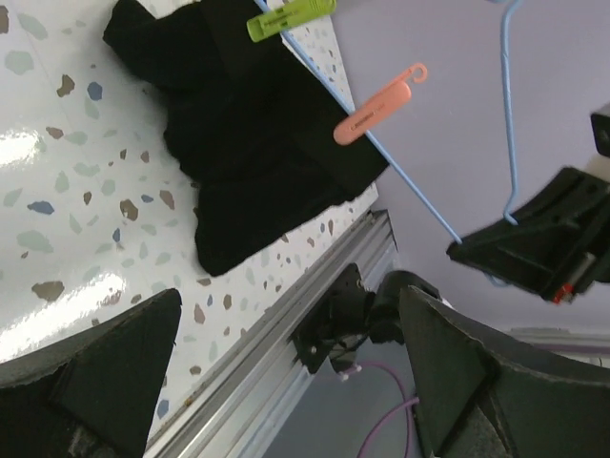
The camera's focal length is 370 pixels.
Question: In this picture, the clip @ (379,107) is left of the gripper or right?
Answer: Right

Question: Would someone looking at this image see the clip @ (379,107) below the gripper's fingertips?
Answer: No

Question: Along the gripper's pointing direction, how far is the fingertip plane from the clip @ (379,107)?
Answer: 13.4 cm

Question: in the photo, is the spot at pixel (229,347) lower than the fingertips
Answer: Yes

